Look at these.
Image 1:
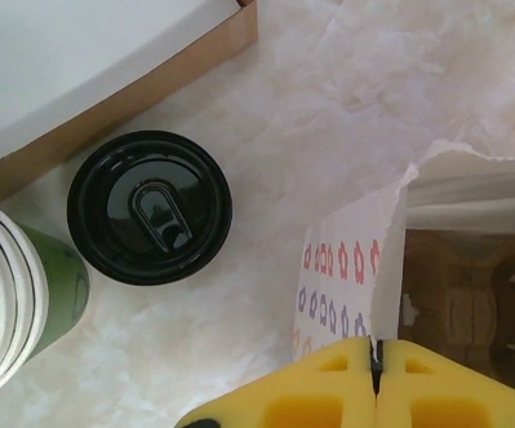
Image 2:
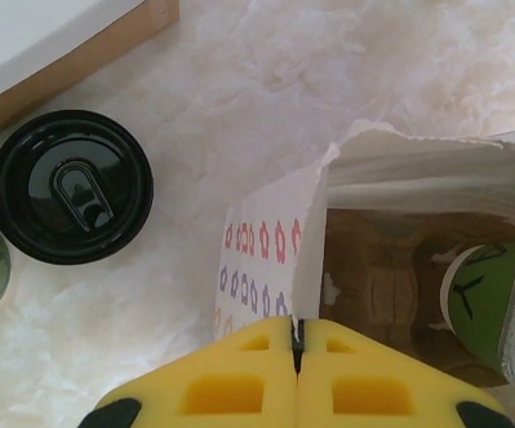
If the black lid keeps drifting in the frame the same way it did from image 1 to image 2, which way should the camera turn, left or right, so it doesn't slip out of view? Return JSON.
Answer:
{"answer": "left"}
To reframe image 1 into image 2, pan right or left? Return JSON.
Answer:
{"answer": "right"}
